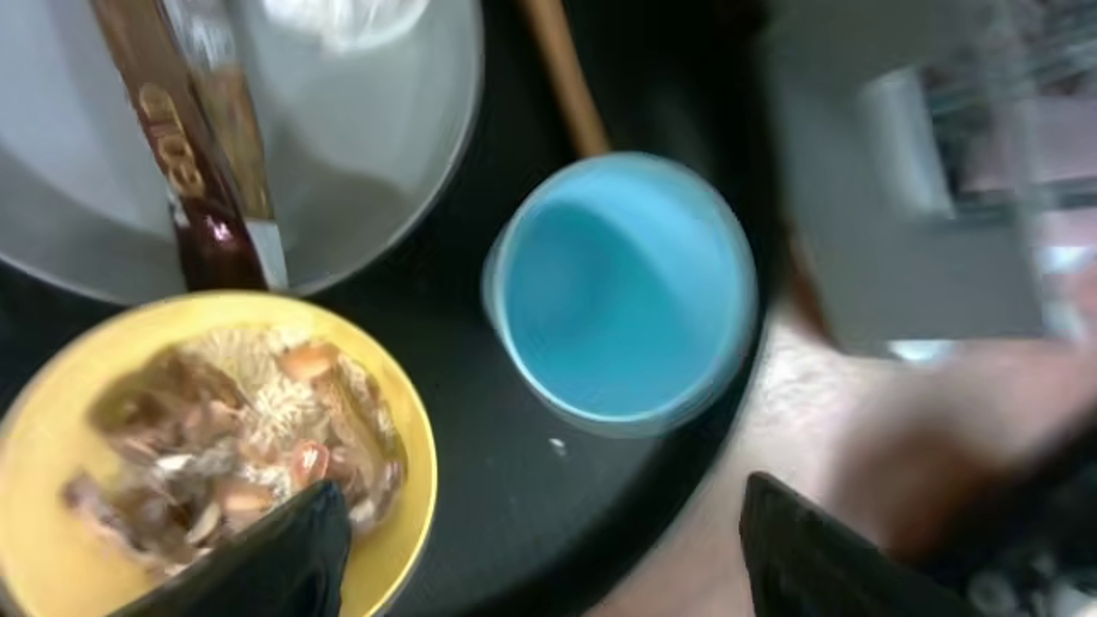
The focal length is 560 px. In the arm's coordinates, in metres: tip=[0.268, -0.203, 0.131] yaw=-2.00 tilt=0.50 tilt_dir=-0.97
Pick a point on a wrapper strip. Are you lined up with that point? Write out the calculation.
Wrapper strip: pixel (172, 139)
Where the gripper would land: (453, 378)
Gap right in the image ≈ -0.092 m
Gap up in the image ≈ 0.082 m
Image right, in the arm's axes = (cos(yaw), sin(yaw)) = (cos(-2.00), sin(-2.00)) = (-0.416, -0.909)
Image up, in the arm's axes = (-sin(yaw), cos(yaw)) = (0.909, -0.416)
Move = gap right × image right + gap up × image up = -0.092 × (-0.416, -0.909) + 0.082 × (0.909, -0.416) = (0.113, 0.050) m
Goal = tip + move = (0.268, -0.203) + (0.113, 0.050) = (0.381, -0.153) m
Length of the move = √(0.113² + 0.050²) = 0.124 m
Lined up (within 0.02 m)? 0.124 ≥ 0.02, so no
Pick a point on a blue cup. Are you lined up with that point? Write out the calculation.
Blue cup: pixel (621, 281)
Where the gripper would land: (453, 378)
Gap right in the image ≈ 0.060 m
Gap up in the image ≈ 0.040 m
Image right, in the arm's axes = (cos(yaw), sin(yaw)) = (cos(-2.00), sin(-2.00)) = (-0.416, -0.909)
Image up, in the arm's axes = (-sin(yaw), cos(yaw)) = (0.909, -0.416)
Move = gap right × image right + gap up × image up = 0.060 × (-0.416, -0.909) + 0.040 × (0.909, -0.416) = (0.011, -0.071) m
Goal = tip + move = (0.268, -0.203) + (0.011, -0.071) = (0.279, -0.274) m
Length of the move = √(0.011² + (-0.071)²) = 0.072 m
Lined up (within 0.02 m)? 0.072 ≥ 0.02, so no
